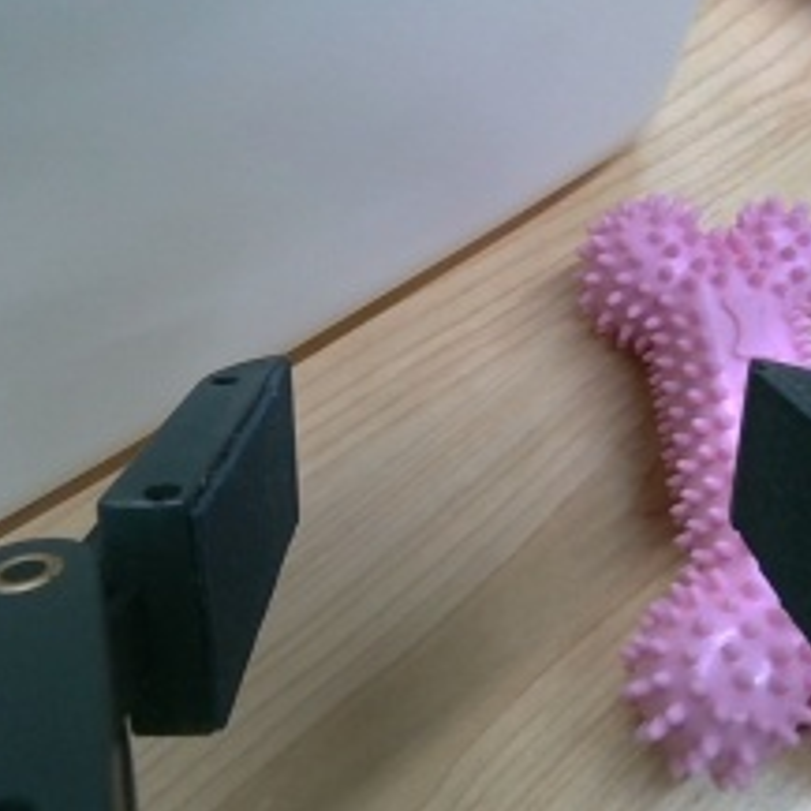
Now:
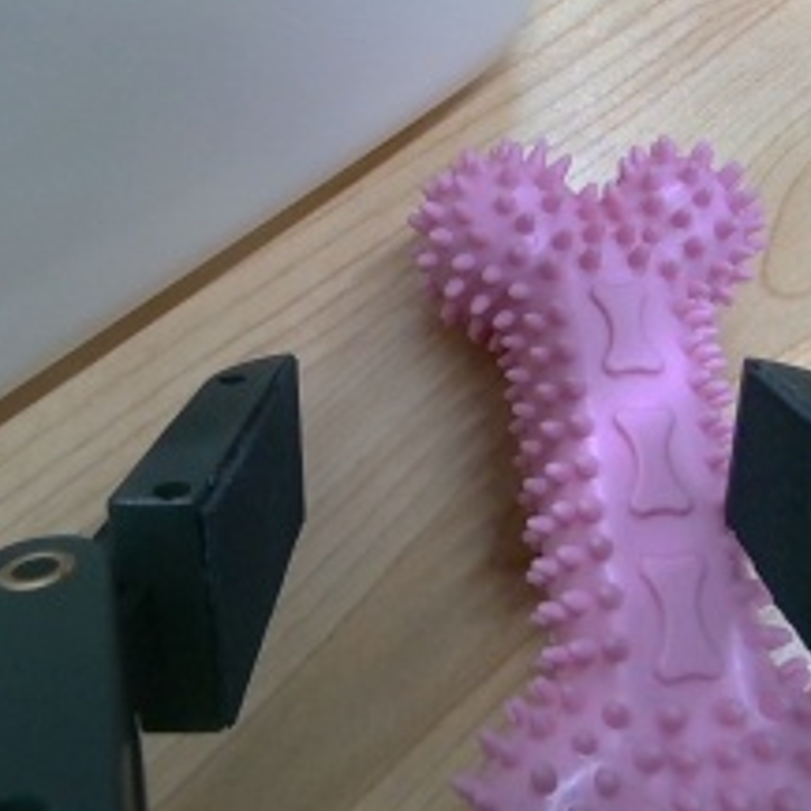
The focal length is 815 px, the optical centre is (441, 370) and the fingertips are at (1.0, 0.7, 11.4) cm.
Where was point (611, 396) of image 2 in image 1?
[741, 372]
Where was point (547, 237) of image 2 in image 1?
[687, 261]
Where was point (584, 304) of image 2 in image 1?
[717, 309]
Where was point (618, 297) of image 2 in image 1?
[742, 305]
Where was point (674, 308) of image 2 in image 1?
[784, 316]
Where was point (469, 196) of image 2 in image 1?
[628, 231]
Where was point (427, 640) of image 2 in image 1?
[587, 564]
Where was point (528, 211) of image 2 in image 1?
[673, 242]
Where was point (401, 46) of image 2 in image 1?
[554, 126]
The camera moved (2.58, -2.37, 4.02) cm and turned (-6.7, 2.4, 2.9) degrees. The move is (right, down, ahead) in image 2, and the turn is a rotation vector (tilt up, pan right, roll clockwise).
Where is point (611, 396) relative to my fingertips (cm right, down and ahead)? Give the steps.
Same point in image 1: (741, 372)
Lens distortion: small
Corrected for the turn = (741, 372) rotated by (6.7, -2.4, -2.9) degrees = (702, 263)
Disparity in y = 263 - 396 = -133 px
Pixels from centre = 263 - 370 = -107 px
Depth = (focal length · move down - pixels from centre · move ahead) / disparity = (815 · (-2.37) - (-107) · 4.02) / (-133) = (-1931.55 - (-430.14)) / (-133) = -1501.41 / (-133) = 11.3 cm
Right of the camera = (x - centre x) · depth / focal length = (611 - 441) · 11.3 / 815 = 2.4 cm
Down from the camera = (y - centre y) · depth / focal length = (396 - 370) · 11.3 / 815 = 0.4 cm
From the fingertips = (right, down, depth) - fingertips = (2.4, 0.4, 11.3) - (1.0, 0.7, 11.4) = (1.4, -0.3, -0.1) cm
Is that point where the fingertips would close? yes
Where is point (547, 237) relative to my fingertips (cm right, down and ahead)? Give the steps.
Same point in image 1: (687, 261)
Lens distortion: small
Corrected for the turn = (687, 261) rotated by (6.7, -2.4, -2.9) degrees = (647, 152)
Disparity in x = 647 - 547 = 100 px
Pixels from centre = 647 - 441 = 206 px
Depth = (focal length · move right - pixels from centre · move ahead) / disparity = (815 · 2.58 - 206 · 4.02) / 100 = (2102.7 - 828.12) / 100 = 1274.58 / 100 = 12.7 cm
Right of the camera = (x - centre x) · depth / focal length = (547 - 441) · 12.7 / 815 = 1.7 cm
Down from the camera = (y - centre y) · depth / focal length = (237 - 370) · 12.7 / 815 = -2.1 cm
From the fingertips = (right, down, depth) - fingertips = (1.7, -2.1, 12.7) - (1.0, 0.7, 11.4) = (0.7, -2.8, 1.3) cm
Is that point where the fingertips would close? no
